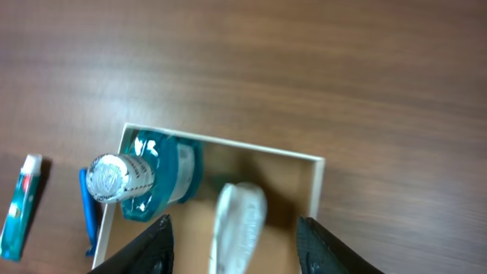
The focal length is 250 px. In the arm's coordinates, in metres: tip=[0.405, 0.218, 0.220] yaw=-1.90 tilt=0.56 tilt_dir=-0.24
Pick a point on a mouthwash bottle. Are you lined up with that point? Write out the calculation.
Mouthwash bottle: pixel (148, 178)
Where the gripper would land: (250, 187)
Gap right in the image ≈ -0.072 m
Gap up in the image ≈ 0.015 m
Image right, in the arm's axes = (cos(yaw), sin(yaw)) = (cos(-1.90), sin(-1.90)) = (-0.323, -0.946)
Image up, in the arm's axes = (-sin(yaw), cos(yaw)) = (0.946, -0.323)
Move = gap right × image right + gap up × image up = -0.072 × (-0.323, -0.946) + 0.015 × (0.946, -0.323) = (0.037, 0.063) m
Goal = tip + move = (0.405, 0.218) + (0.037, 0.063) = (0.442, 0.281) m
Distance to move = √(0.037² + 0.063²) = 0.073 m
Lined up (within 0.02 m)? 0.073 ≥ 0.02, so no
